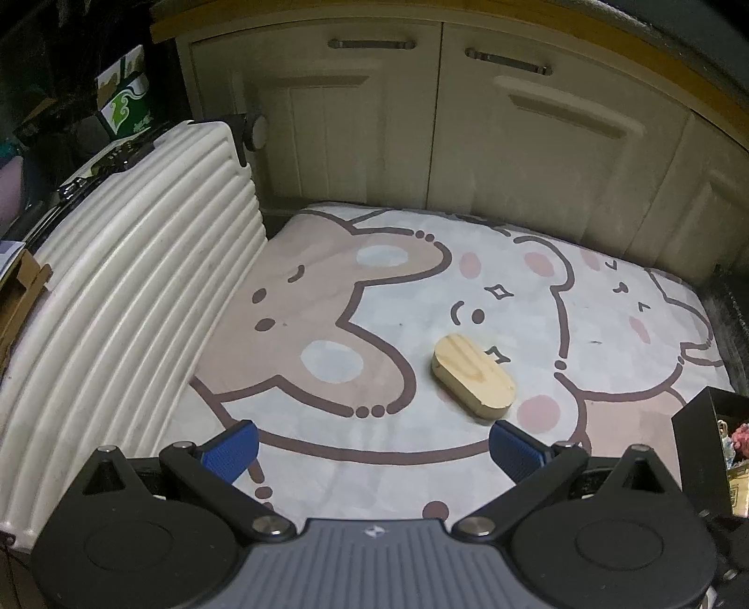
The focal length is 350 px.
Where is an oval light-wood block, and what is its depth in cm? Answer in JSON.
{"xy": [469, 373], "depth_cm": 31.0}
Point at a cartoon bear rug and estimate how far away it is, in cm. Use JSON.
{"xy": [321, 347], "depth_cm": 35.6}
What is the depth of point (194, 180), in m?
0.288
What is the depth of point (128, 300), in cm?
24.3
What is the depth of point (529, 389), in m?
0.324
